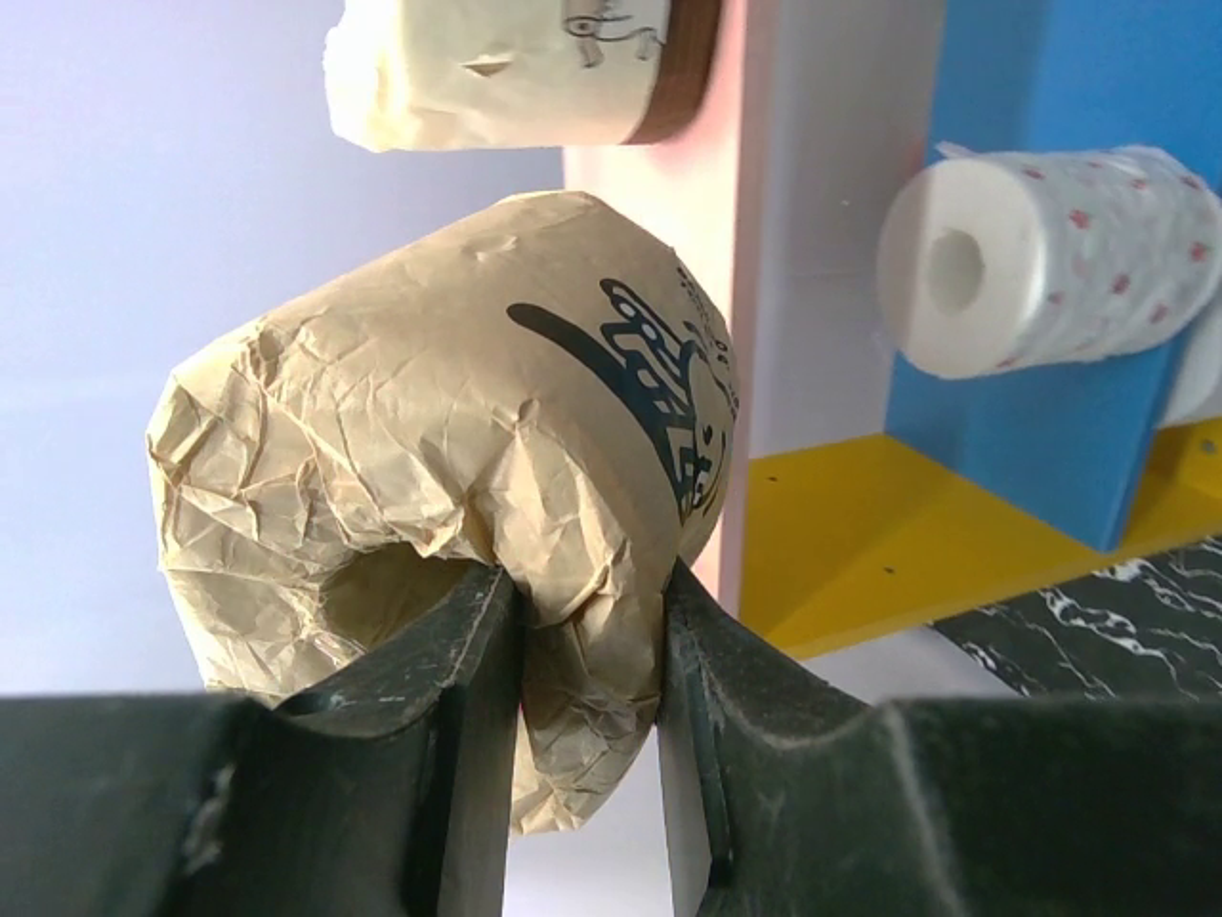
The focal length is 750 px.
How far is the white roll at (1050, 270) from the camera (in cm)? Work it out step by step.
Real span ≈ 9.8 cm
Opposite edges: (1043, 156), (1057, 362)
Span in the image = √((1057 - 1043)² + (362 - 156)²) = 206 px
Depth = focal length · real span / span in the image = 750 · 9.8 / 206 = 35.7 cm
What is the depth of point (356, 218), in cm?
53.9
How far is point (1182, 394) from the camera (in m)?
0.408
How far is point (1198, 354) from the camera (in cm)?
39.5
